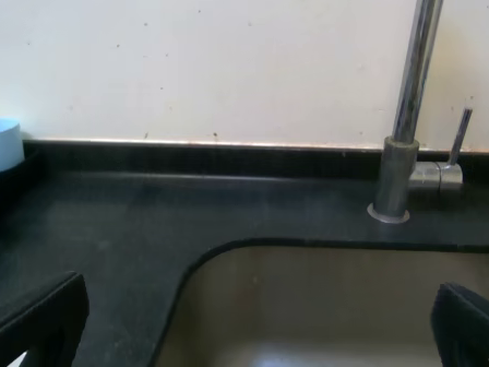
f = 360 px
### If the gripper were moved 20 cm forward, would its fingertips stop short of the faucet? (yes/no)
Yes

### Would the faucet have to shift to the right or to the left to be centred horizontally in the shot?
Left

